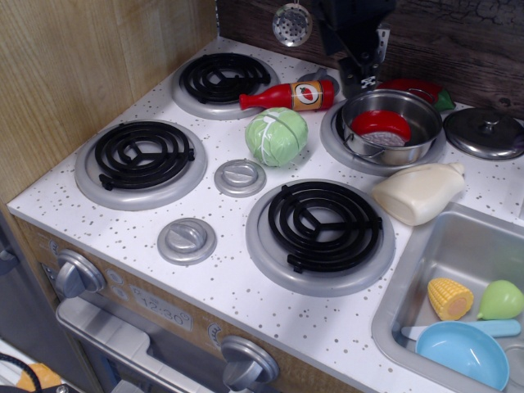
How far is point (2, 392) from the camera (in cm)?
26.9
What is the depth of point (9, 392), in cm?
26.9
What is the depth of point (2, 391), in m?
0.270
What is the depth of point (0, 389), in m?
0.271
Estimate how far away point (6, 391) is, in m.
0.270
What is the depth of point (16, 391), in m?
0.270
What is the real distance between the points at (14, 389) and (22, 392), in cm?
0.5
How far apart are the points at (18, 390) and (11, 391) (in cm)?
0.4
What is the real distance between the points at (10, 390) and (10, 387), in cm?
0.2
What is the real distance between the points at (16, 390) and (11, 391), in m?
0.003
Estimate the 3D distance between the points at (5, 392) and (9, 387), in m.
0.003
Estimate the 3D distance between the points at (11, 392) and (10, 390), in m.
0.002
